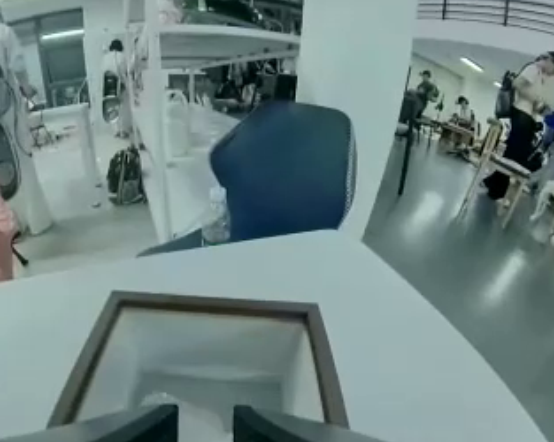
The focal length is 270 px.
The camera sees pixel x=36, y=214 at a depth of 141.6 cm.
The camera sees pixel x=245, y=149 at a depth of 76.8 cm.
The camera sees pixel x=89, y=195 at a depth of 202.0 cm.
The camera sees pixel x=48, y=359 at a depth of 16.1 cm.
